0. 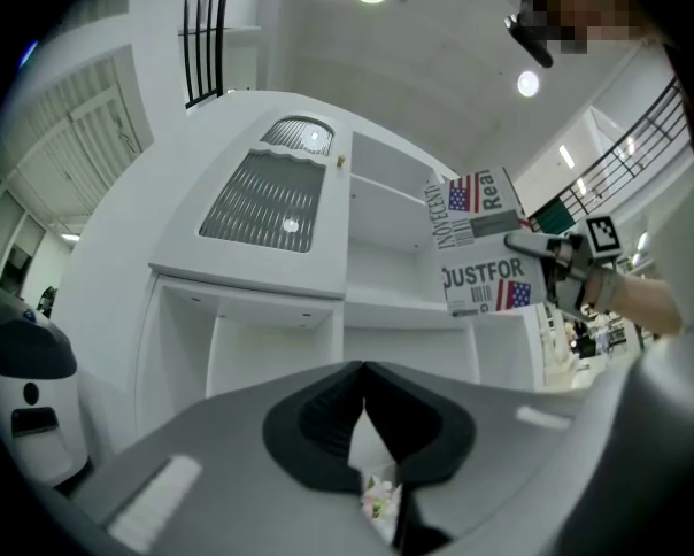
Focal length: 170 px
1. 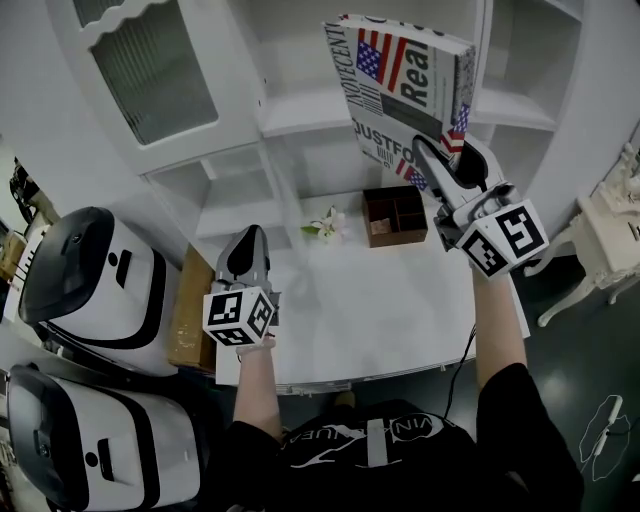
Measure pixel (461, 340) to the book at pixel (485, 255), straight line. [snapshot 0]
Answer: I'd say 56.5 cm.
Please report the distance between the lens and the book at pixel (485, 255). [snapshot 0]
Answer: 23.6 cm from the camera.
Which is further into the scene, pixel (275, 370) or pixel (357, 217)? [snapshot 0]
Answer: Looks like pixel (357, 217).
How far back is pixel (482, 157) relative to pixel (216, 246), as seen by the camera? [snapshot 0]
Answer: Roughly 296.2 cm farther from the camera.
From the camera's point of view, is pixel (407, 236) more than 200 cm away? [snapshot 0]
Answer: no
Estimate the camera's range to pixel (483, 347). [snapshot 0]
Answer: Its depth is about 60.0 cm.
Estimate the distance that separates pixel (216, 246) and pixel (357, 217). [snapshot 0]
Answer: Estimated: 41.0 cm.
